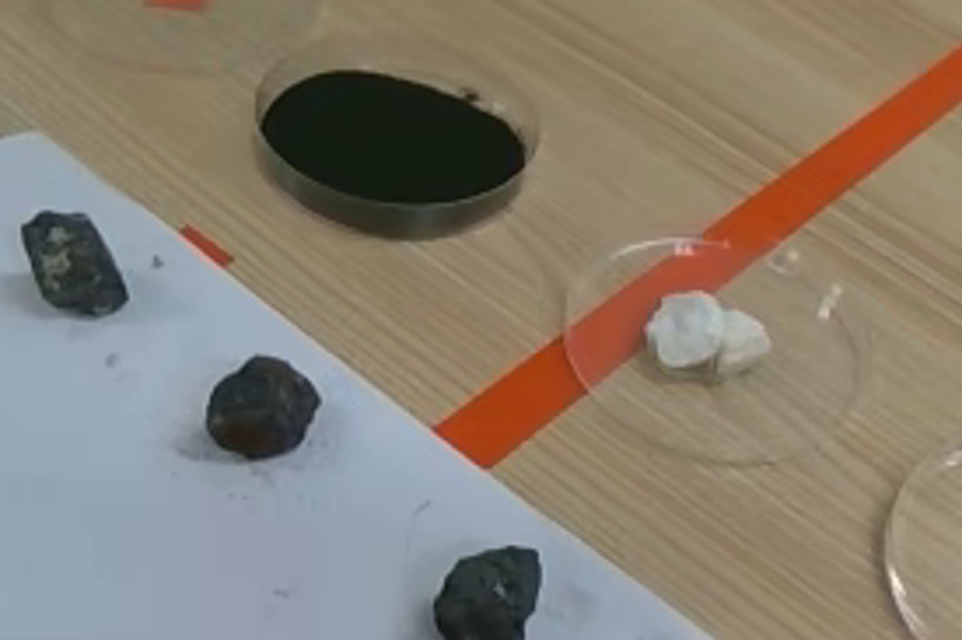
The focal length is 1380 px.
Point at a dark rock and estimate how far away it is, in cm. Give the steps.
Pixel: (481, 613)
Edge pixels: (442, 591), (529, 616)
Span in pixels = √((529 − 442)² + (616 − 591)²) = 91 px
Real span ≈ 2.1 cm
Distance from the camera = focal length × real span / span in pixels = 1380 × 2.1 / 91 = 31.8 cm
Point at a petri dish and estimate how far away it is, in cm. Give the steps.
Pixel: (767, 414)
Edge pixels: (568, 351), (862, 351)
Span in pixels = 862 − 568 = 294 px
Real span ≈ 9.2 cm
Distance from the camera = focal length × real span / span in pixels = 1380 × 9.2 / 294 = 43.2 cm
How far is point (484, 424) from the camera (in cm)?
37.5
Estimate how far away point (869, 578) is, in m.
0.367
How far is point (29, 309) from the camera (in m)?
0.368
